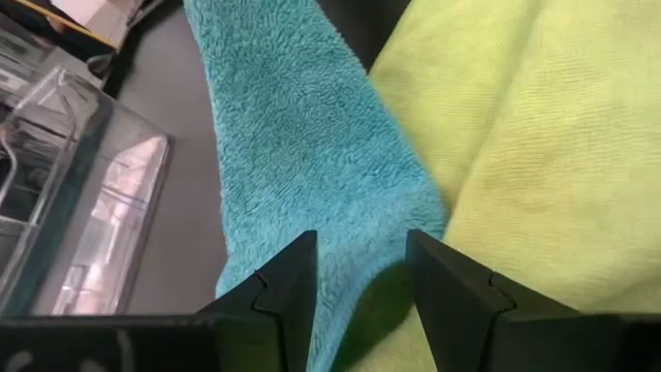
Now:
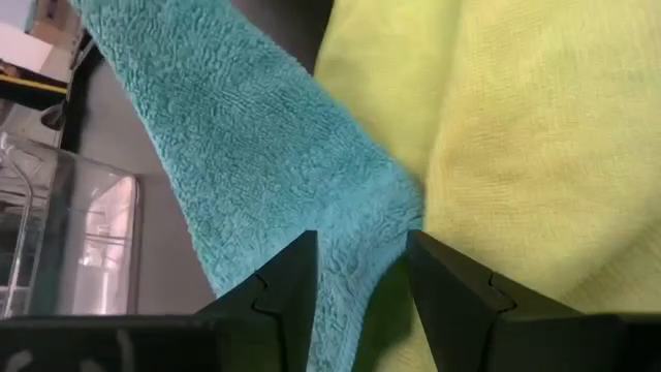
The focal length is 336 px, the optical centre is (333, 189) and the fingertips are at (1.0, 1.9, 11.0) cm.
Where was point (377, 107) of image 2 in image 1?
[423, 121]
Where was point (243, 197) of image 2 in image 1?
[277, 174]
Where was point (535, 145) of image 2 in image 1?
[566, 183]
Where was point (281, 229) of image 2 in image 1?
[302, 211]
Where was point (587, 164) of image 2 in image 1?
[613, 208]
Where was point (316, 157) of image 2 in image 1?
[354, 154]
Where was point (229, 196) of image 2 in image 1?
[265, 170]
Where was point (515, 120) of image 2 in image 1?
[553, 159]
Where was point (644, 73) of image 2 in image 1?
out of view
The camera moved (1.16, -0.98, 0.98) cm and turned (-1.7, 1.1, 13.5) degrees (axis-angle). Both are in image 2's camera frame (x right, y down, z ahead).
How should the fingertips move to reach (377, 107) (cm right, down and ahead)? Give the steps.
Match in image 1: (423, 121)
Lens distortion: small
Corrected for the turn = (423, 121) rotated by (1.7, -1.1, -13.5) degrees = (397, 92)
Shift in x = 397 − 377 = 20 px
Pixels from centre = 397 − 333 = 64 px
Depth = (focal length × move right − pixels from centre × move ahead) ÷ shift = (336 × 1.16 − 64 × 0.98) ÷ 20 = (389.76 − 62.72) ÷ 20 = 327.04 ÷ 20 = 16.4 cm
Right of the camera = (x − centre x) × depth ÷ focal length = (377 − 333) × 16.4 ÷ 336 = 2.1 cm
Down from the camera = (y − centre y) × depth ÷ focal length = (107 − 189) × 16.4 ÷ 336 = -4.0 cm
From the fingertips = (right, down, depth) − fingertips = (2.1, -4.0, 16.4) − (1.0, 1.9, 11.0) = (1.1, -5.9, 5.4) cm
Between the fingers? no
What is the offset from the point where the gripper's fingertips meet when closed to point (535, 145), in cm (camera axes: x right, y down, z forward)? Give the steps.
Match in image 1: (566, 183)
Lens distortion: small
Corrected for the turn = (566, 183) rotated by (1.7, -1.1, -13.5) degrees = (548, 120)
Shift in y = 120 − 145 = -25 px
Pixels from centre = 120 − 189 = -69 px
Depth = (focal length × move down − pixels from centre × move ahead) ÷ shift = (336 × (-0.98) − (-69) × 0.98) ÷ (-25) = (-329.28 − (-67.62)) ÷ (-25) = -261.66 ÷ (-25) = 10.5 cm
Right of the camera = (x − centre x) × depth ÷ focal length = (535 − 333) × 10.5 ÷ 336 = 6.3 cm
Down from the camera = (y − centre y) × depth ÷ focal length = (145 − 189) × 10.5 ÷ 336 = -1.4 cm
From the fingertips = (right, down, depth) − fingertips = (6.3, -1.4, 10.5) − (1.0, 1.9, 11.0) = (5.3, -3.3, -0.5) cm
Between the fingers? no
